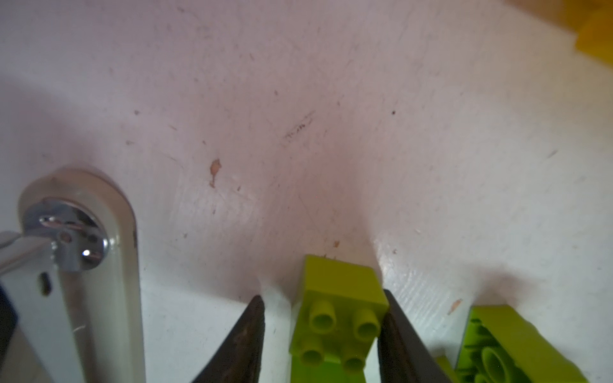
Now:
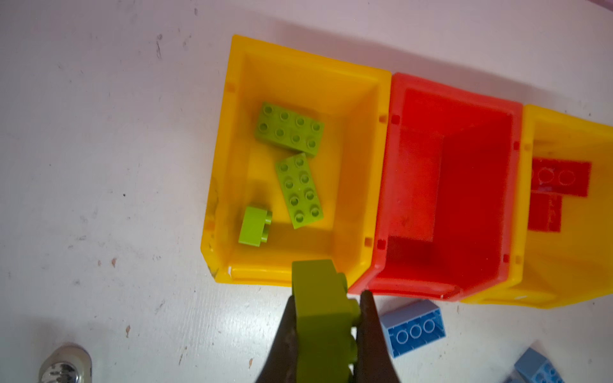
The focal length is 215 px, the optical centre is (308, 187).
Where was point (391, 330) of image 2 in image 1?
out of view
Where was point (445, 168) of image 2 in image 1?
out of view
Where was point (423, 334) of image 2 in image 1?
out of view
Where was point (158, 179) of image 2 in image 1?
out of view
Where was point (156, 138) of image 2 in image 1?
out of view
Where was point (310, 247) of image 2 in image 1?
out of view
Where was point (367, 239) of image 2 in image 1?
out of view
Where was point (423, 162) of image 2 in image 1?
out of view
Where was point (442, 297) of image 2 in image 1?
out of view
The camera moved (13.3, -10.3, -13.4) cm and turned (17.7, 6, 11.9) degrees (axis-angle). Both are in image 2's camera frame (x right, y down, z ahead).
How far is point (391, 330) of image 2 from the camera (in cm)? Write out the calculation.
Same point in image 1: out of view, so can't triangulate
Depth ≈ 22.9 cm
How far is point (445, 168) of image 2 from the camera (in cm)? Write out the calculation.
Same point in image 1: out of view, so can't triangulate
Depth ≈ 24.6 cm
